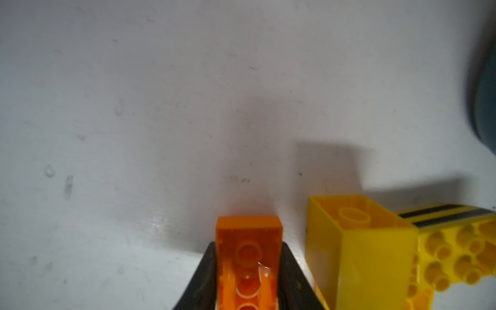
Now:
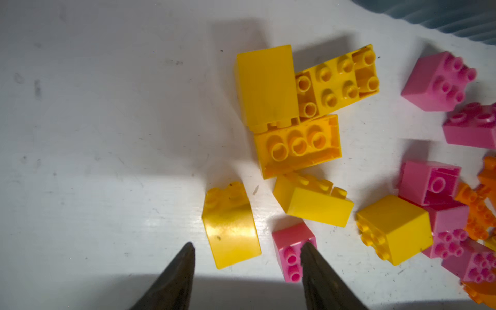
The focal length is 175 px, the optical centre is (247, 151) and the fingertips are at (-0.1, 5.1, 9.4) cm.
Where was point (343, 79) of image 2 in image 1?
[460, 254]
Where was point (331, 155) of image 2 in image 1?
out of view
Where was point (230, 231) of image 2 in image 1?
out of view
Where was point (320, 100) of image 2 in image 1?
[423, 274]
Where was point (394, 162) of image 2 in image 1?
out of view
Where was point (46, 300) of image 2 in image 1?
out of view
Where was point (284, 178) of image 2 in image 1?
out of view
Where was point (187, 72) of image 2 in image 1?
[251, 193]
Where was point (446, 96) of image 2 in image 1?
out of view
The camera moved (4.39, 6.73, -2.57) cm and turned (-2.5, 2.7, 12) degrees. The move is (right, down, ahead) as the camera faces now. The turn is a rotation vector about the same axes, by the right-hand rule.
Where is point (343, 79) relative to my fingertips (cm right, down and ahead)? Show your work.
Match in image 1: (460, 254)
Lens distortion: small
With the camera's turn undone = (460, 254) rotated by (2.5, -2.7, -12) degrees = (452, 197)
Parallax in y = 197 - 79 = 118 px
Pixels from centre = 197 - 151 = 46 px
Depth = (focal length · move down - pixels from centre · move ahead) / parallax = (175 · 6.73 - 46 · (-2.57)) / 118 = (1177.75 - (-118.22)) / 118 = 1295.97 / 118 = 11.0 cm
Right of the camera ≈ 6.1 cm
Down from the camera ≈ -4.2 cm
From the fingertips = (right, down, depth) - fingertips = (6.1, -4.2, 11.0) - (-0.1, 5.1, 9.4) = (6.2, -9.3, 1.6) cm
Between the fingers? no
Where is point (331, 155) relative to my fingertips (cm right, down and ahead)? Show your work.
Match in image 1: out of view, so can't triangulate
Depth by eye ≈ 13.6 cm
Right of the camera = (x - centre x) · depth / focal length = (331 - 247) · 13.6 / 175 = 6.5 cm
Down from the camera = (y - centre y) · depth / focal length = (155 - 151) · 13.6 / 175 = 0.3 cm
From the fingertips = (right, down, depth) - fingertips = (6.5, 0.3, 13.6) - (-0.1, 5.1, 9.4) = (6.6, -4.8, 4.2) cm
Between the fingers? no
